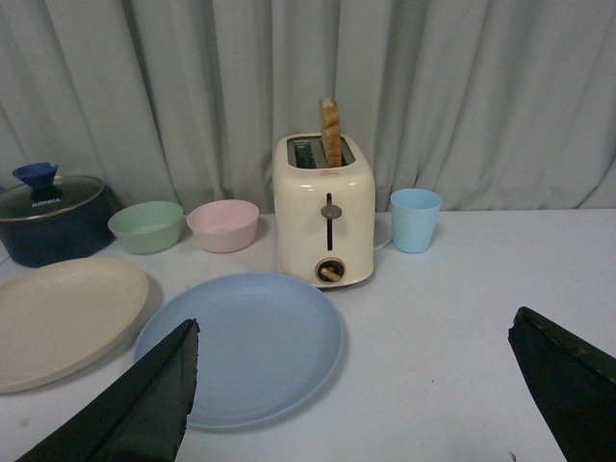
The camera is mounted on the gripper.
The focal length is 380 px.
Q1. Lit by the same flash from equal distance, which of the pale blue cup or the toaster would block less of the light?
[A] the pale blue cup
[B] the toaster
A1. [A]

Q2. Which way should the wrist camera pan, left or right, to push the pale blue cup out of the image soonest?
[A] left
[B] right
A2. [A]

Q3. If your backpack had only a little room left, which would be harder to squeeze in: the toaster or the pale blue cup?
[A] the toaster
[B] the pale blue cup
A3. [A]

Q4. If a hook dragged the pale blue cup horizontally until it reached the nearer side edge of the picture, would it move left or right?
[A] right
[B] left
A4. [A]

